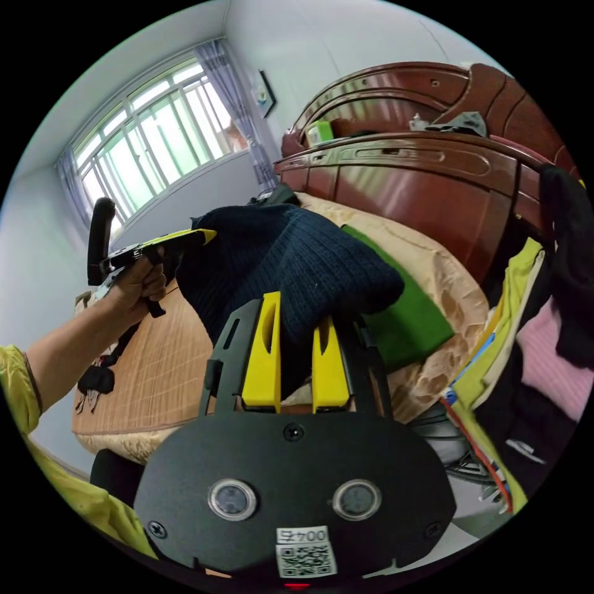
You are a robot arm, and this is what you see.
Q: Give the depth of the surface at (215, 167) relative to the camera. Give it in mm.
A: 1686 millimetres
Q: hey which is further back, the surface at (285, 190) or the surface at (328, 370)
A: The surface at (285, 190)
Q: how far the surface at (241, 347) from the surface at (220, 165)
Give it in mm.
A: 2557 millimetres
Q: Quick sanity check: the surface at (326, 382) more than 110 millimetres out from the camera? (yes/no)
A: No
